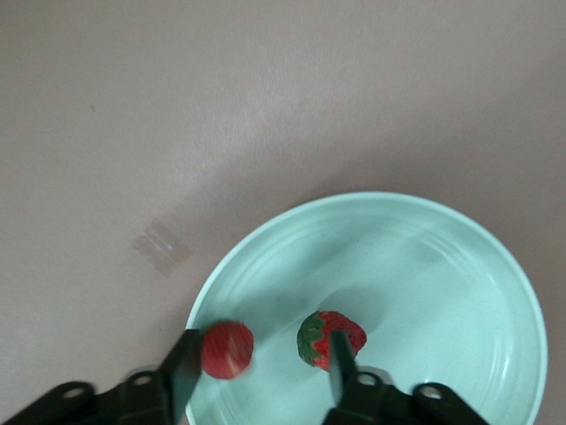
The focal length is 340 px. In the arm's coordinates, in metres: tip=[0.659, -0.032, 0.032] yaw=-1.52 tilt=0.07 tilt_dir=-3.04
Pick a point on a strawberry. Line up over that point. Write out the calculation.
Strawberry: pixel (226, 350)
Going straight down, the gripper lands at: (267, 316)
Gap right in the picture: about -0.019 m
Gap up in the picture: about -0.003 m
Picture right, in the arm's axes = (cos(yaw), sin(yaw)) = (cos(-1.52), sin(-1.52)) = (0.051, -0.999)
Picture up, in the arm's axes = (-sin(yaw), cos(yaw)) = (0.999, 0.051)
Move = gap right * picture right + gap up * picture up = -0.019 * (0.051, -0.999) + (-0.003) * (0.999, 0.051) = (-0.004, 0.019) m
Goal = tip + move = (0.659, -0.032) + (-0.004, 0.019) = (0.655, -0.013) m
Distance to move = sqrt((-0.004)^2 + 0.019^2) = 0.019 m
Lined up to begin with (within 0.02 m)? 0.019 < 0.02, so yes
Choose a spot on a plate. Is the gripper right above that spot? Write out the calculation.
Plate: pixel (443, 301)
Going straight down, the gripper lands at: (267, 316)
Gap right in the picture: about 0.099 m
Gap up in the picture: about 0.007 m
Picture right, in the arm's axes = (cos(yaw), sin(yaw)) = (cos(-1.52), sin(-1.52)) = (0.051, -0.999)
Picture up, in the arm's axes = (-sin(yaw), cos(yaw)) = (0.999, 0.051)
Move = gap right * picture right + gap up * picture up = 0.099 * (0.051, -0.999) + 0.007 * (0.999, 0.051) = (0.012, -0.099) m
Goal = tip + move = (0.659, -0.032) + (0.012, -0.099) = (0.671, -0.131) m
Distance to move = sqrt(0.012^2 + (-0.099)^2) = 0.100 m
Lined up (within 0.02 m)? 0.100 >= 0.02, so no
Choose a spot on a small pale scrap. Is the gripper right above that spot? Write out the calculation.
Small pale scrap: pixel (162, 248)
Going straight down, the gripper lands at: (267, 316)
Gap right in the picture: about -0.060 m
Gap up in the picture: about 0.039 m
Picture right, in the arm's axes = (cos(yaw), sin(yaw)) = (cos(-1.52), sin(-1.52)) = (0.051, -0.999)
Picture up, in the arm's axes = (-sin(yaw), cos(yaw)) = (0.999, 0.051)
Move = gap right * picture right + gap up * picture up = -0.060 * (0.051, -0.999) + 0.039 * (0.999, 0.051) = (0.036, 0.062) m
Goal = tip + move = (0.659, -0.032) + (0.036, 0.062) = (0.695, 0.030) m
Distance to move = sqrt(0.036^2 + 0.062^2) = 0.072 m
Lined up (within 0.02 m)? 0.072 >= 0.02, so no
